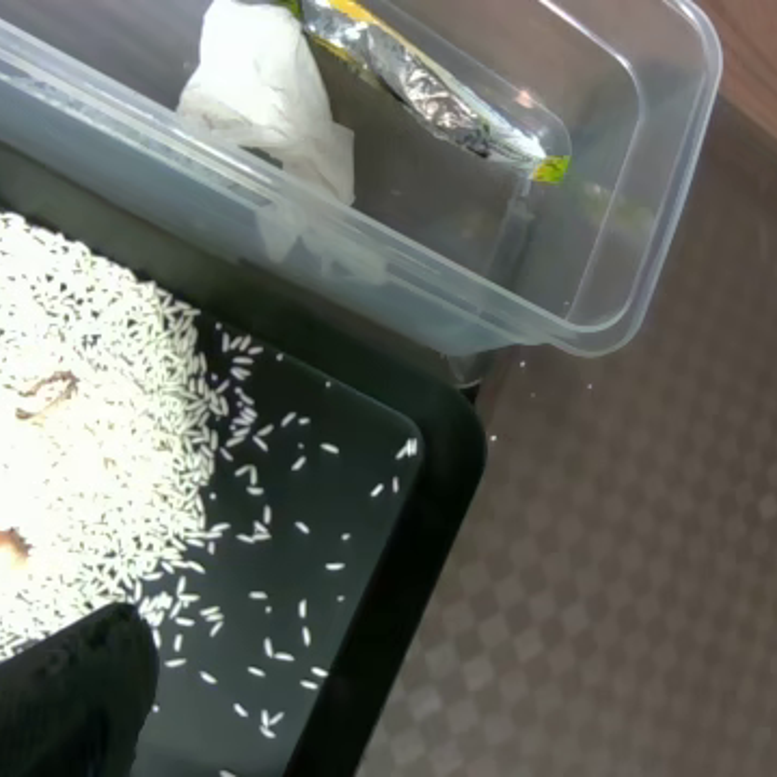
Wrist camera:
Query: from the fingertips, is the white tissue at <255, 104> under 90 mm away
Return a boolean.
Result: False
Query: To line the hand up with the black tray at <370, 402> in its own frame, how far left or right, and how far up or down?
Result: Left by 38 mm; down by 56 mm
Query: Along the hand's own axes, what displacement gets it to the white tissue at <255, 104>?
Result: Left by 75 mm; up by 54 mm; forward by 198 mm
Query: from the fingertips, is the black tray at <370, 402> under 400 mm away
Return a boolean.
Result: True
